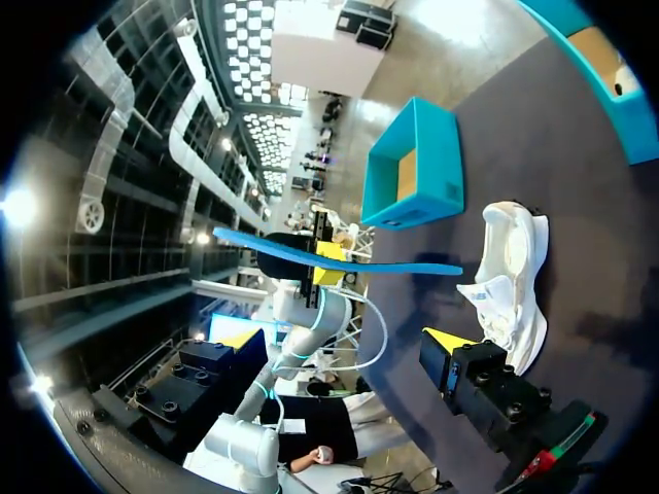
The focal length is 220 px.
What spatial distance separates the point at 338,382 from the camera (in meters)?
3.57

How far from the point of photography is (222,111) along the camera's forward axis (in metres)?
5.29

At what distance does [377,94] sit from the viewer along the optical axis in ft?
12.32

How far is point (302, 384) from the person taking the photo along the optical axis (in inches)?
131.95

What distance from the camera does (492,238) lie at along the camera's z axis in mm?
279

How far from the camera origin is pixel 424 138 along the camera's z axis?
0.43 meters

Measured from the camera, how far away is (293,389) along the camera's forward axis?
3213 mm

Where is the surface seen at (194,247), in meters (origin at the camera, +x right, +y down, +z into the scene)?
(-4.994, -0.186, 5.984)

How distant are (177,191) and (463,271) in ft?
22.21

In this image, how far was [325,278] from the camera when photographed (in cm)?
22.4

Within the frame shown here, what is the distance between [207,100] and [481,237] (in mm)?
7125

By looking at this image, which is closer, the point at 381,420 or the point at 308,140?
the point at 381,420

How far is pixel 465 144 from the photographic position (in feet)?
1.44

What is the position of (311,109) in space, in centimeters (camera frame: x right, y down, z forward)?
(-116.2, -511.8, 645.7)

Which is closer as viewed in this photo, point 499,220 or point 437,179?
point 499,220

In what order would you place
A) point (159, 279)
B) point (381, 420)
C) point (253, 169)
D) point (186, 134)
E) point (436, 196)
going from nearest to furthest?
point (436, 196)
point (381, 420)
point (186, 134)
point (159, 279)
point (253, 169)

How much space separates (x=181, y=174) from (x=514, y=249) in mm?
6897

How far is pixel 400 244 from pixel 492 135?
491 mm

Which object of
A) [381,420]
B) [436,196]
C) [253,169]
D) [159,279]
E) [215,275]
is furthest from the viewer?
[253,169]

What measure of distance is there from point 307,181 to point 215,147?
3.61m

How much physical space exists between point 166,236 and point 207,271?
2.51 metres

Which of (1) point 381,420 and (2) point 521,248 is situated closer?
(2) point 521,248

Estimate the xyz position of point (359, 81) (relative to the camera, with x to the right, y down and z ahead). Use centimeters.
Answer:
(41.9, -454.8, 442.9)
